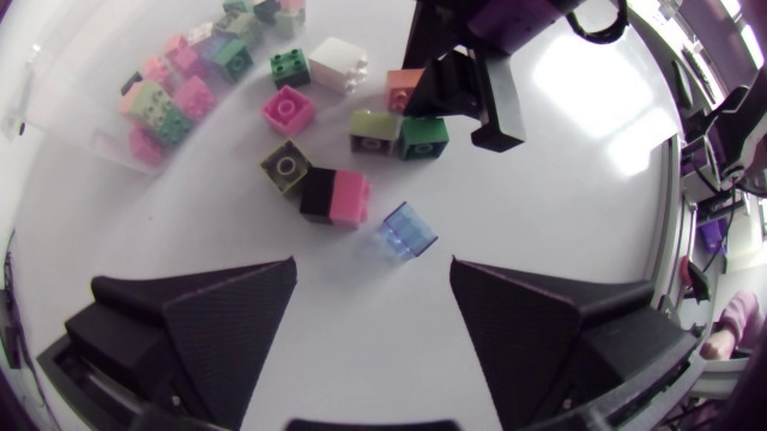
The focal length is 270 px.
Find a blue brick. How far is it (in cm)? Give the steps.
Position in the image: (406, 228)
Edges: (387, 217), (420, 253)
Span in pixels = √((420 - 387)² + (253 - 217)²) = 49 px
Physical span ≈ 3.0 cm
Distance = focal length × physical span / span in pixels = 270 × 3.0 / 49 = 16.5 cm
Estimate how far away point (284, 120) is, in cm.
20.1
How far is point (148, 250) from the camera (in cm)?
18.3
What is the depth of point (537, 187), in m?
0.208
